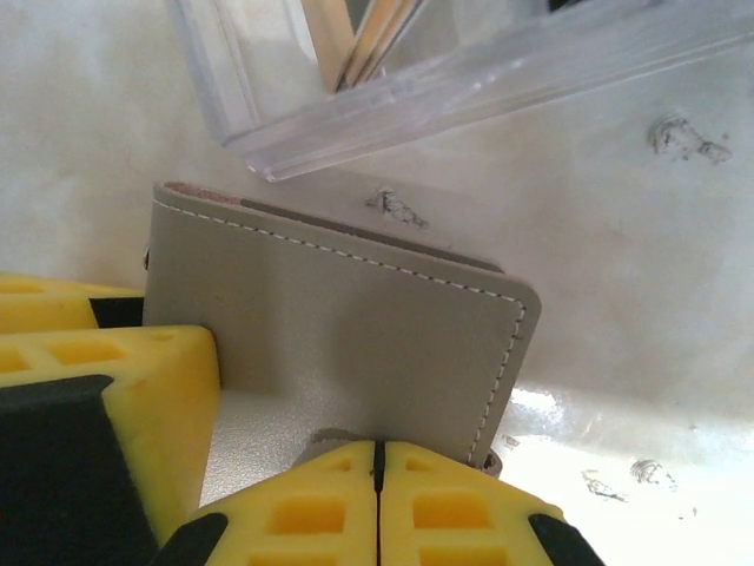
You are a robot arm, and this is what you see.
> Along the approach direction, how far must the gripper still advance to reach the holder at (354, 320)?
Around 0.6 centimetres to go.
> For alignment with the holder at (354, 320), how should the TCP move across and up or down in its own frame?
It's 0.5 centimetres left and 3.0 centimetres up in the gripper's frame.
